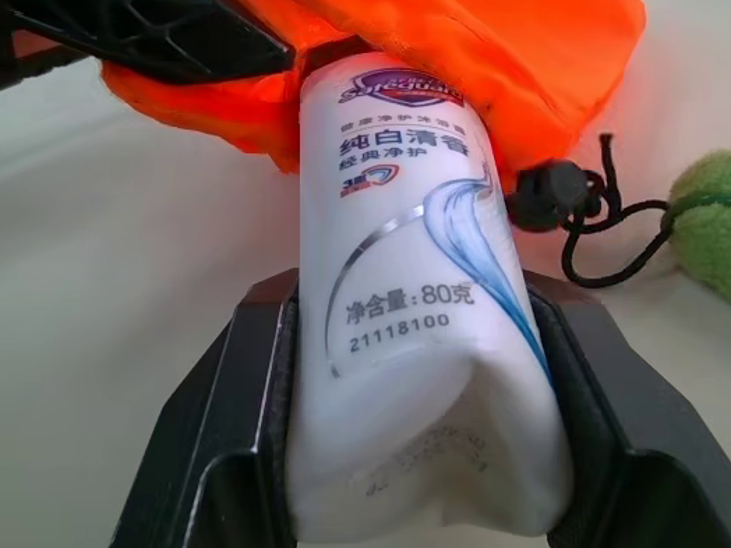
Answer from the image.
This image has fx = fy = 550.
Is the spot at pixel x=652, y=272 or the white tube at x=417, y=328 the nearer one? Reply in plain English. The white tube at x=417, y=328 is closer to the camera.
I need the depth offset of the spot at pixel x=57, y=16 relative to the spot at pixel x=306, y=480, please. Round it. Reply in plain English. I'd say 5 cm.
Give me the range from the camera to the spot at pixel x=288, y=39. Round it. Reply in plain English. Maybe 11 cm.
